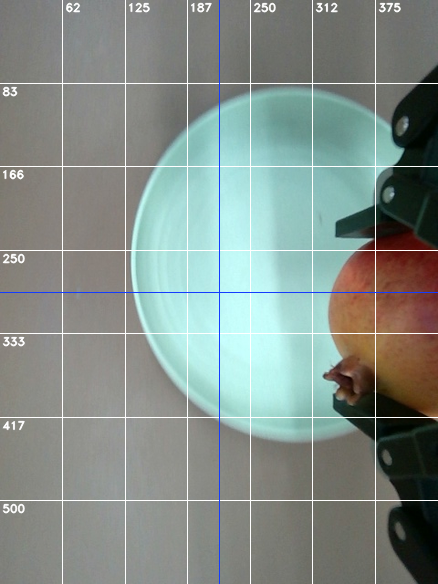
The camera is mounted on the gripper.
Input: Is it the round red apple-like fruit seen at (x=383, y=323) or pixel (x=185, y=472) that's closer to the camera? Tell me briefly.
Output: The round red apple-like fruit seen at (x=383, y=323), I think.
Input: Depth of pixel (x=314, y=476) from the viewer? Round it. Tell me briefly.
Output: 10in or so.
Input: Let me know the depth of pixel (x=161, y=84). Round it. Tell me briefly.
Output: Roughly 9in from the viewpoint.
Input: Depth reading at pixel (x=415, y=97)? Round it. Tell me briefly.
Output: Maybe 4in.
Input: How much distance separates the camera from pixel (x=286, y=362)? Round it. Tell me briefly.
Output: 10in or so.
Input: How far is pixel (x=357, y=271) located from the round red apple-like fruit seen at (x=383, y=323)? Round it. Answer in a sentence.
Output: I get 1in.
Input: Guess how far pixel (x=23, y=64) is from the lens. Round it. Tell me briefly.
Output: Approximately 9in.
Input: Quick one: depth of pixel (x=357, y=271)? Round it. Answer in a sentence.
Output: Its depth is about 5in.
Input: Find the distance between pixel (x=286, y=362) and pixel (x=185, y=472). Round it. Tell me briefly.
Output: Around 4in.
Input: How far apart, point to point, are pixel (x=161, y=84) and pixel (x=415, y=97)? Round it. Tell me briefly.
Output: Straight line: 8in.
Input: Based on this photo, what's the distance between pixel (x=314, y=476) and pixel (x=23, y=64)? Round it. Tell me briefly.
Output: Roughly 14in in a straight line.
